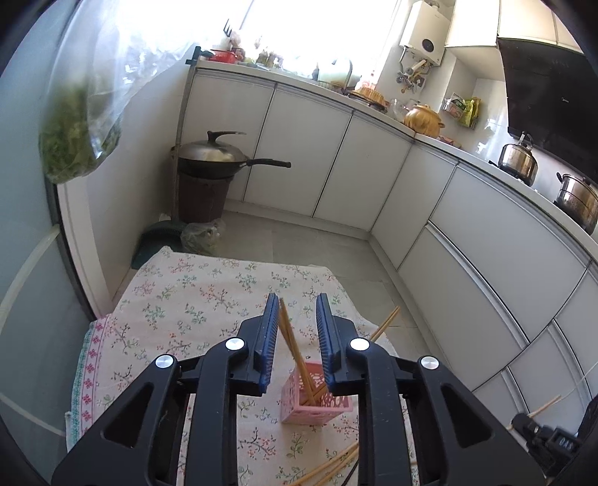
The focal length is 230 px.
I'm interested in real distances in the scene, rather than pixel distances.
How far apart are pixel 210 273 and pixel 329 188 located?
3.067ft

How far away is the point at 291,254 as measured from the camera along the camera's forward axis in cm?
115.0

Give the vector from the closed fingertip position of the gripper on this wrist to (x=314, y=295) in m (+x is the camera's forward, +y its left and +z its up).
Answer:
(0.413, -0.038, -0.089)

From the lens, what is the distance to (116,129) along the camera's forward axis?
0.459 feet

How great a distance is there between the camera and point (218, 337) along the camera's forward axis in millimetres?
371

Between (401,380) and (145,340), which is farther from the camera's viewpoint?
(145,340)

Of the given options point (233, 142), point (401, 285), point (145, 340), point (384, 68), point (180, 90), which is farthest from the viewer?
point (384, 68)

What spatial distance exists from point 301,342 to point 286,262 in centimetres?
67.6

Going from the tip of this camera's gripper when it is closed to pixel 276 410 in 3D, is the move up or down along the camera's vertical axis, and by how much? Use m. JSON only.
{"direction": "down", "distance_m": 0.230}

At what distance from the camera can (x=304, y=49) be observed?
121.6cm

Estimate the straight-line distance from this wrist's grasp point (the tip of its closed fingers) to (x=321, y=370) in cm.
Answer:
22.3

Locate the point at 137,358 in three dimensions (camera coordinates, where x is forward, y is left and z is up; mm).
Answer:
(276, 267, -189)

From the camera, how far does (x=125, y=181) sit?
21.88 inches

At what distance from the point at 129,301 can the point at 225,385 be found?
0.435m

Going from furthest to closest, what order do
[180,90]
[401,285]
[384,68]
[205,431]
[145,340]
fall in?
[384,68] > [401,285] > [180,90] > [145,340] > [205,431]

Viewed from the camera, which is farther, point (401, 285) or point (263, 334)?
point (401, 285)

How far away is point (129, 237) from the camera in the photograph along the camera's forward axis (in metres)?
0.673

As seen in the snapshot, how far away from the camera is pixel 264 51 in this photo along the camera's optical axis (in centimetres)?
118.2

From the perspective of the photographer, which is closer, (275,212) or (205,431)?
(205,431)

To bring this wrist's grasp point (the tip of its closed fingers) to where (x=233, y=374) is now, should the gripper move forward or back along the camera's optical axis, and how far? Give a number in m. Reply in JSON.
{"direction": "back", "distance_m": 0.066}

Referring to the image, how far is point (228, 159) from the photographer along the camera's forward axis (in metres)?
0.821

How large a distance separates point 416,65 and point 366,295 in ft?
5.672

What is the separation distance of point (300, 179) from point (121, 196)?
2.906 ft

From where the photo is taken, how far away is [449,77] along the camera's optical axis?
1.067 m

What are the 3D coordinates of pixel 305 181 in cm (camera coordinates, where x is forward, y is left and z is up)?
(122.0, -3.4, 33.7)

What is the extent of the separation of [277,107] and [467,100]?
145.3cm

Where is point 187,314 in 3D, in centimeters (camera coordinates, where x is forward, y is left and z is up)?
(38.5, 21.0, -13.3)
